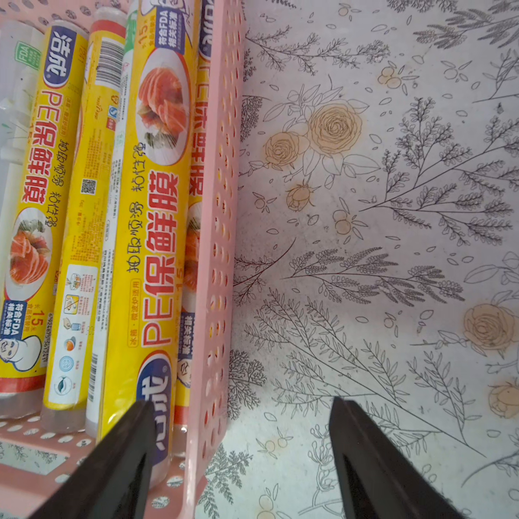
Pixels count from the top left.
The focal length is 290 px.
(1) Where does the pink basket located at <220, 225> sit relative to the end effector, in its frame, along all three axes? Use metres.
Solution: left 0.013 m, then up 0.026 m, then forward 0.100 m
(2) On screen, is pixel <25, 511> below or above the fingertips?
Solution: below
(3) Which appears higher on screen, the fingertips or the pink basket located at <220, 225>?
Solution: the pink basket located at <220, 225>
